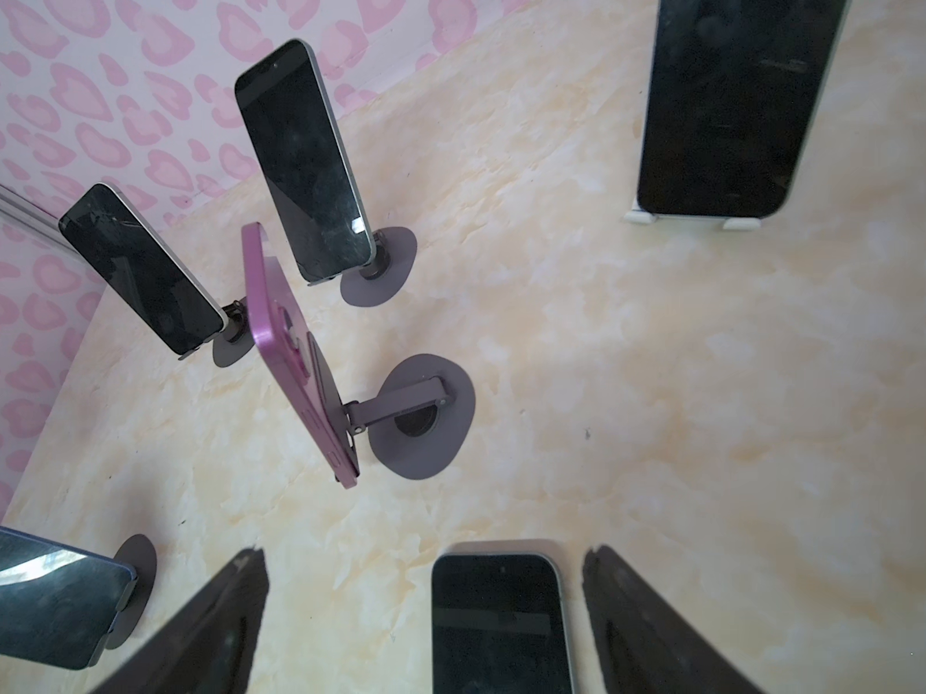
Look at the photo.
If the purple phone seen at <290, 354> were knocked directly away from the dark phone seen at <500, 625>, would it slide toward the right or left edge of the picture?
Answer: Left
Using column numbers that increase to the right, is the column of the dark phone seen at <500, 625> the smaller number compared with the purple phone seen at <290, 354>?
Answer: No
